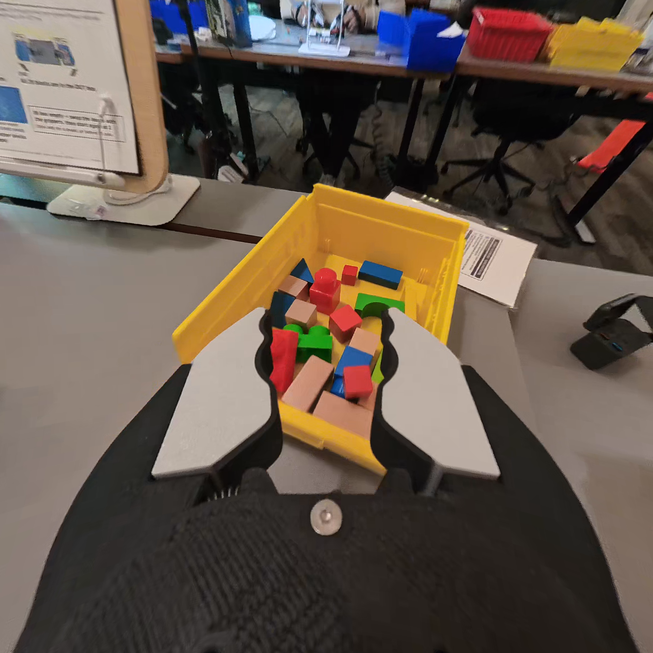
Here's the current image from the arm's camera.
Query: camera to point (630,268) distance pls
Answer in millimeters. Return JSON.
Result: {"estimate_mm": 1602}
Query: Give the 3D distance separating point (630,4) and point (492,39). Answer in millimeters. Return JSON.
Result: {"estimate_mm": 6649}
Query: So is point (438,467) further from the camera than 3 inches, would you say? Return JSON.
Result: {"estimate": false}
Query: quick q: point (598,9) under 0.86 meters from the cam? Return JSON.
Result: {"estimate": false}
